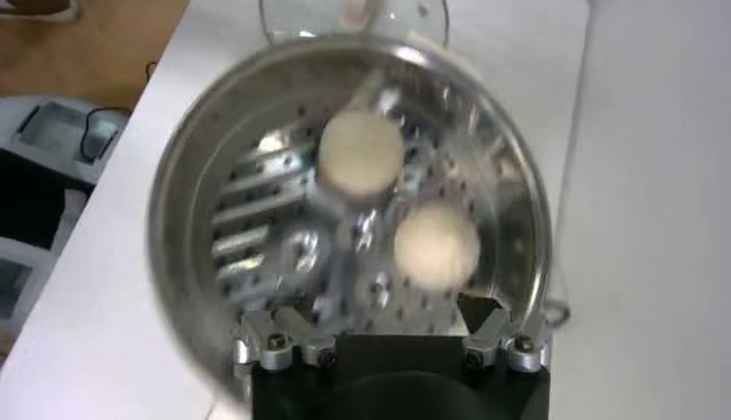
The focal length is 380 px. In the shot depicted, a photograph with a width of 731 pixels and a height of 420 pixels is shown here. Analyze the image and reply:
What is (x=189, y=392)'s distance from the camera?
419mm

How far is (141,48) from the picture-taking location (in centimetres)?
123.1

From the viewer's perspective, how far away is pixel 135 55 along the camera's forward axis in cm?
122.2

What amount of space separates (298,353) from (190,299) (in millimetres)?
176

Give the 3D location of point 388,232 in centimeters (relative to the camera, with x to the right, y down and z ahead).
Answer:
(1.8, 1.9, 34.9)

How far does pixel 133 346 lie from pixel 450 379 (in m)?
0.42

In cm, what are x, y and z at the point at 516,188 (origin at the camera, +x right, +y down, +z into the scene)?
(12.2, -1.9, 31.0)

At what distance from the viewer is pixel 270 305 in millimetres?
319

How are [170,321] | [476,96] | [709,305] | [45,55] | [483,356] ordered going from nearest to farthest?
[483,356]
[170,321]
[476,96]
[709,305]
[45,55]

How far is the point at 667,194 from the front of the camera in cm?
57.4

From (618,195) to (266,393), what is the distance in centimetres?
60.2

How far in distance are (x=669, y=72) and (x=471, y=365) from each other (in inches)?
28.38

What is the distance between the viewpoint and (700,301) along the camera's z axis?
0.55m

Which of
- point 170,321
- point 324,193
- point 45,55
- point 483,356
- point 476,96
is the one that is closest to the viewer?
point 483,356

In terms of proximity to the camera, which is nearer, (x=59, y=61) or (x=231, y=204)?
(x=231, y=204)

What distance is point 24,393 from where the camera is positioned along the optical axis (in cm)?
39.2

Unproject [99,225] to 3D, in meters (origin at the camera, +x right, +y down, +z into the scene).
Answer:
(-0.319, 0.016, 0.438)

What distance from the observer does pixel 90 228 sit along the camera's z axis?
436mm

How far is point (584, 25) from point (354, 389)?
2.425 ft

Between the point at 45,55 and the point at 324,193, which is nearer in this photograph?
the point at 324,193

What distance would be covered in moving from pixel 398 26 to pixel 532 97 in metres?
0.24

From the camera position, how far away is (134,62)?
121.6 cm
